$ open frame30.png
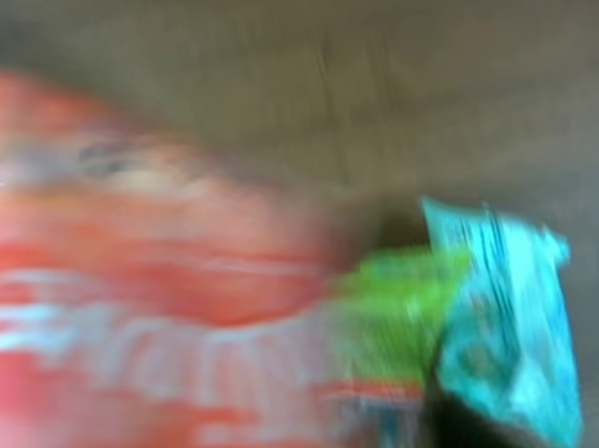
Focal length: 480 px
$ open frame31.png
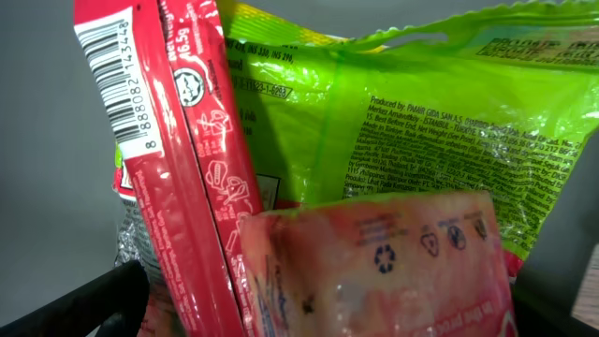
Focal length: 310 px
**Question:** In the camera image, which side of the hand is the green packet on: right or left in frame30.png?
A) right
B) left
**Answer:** A

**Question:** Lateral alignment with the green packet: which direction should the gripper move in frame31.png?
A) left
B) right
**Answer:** B

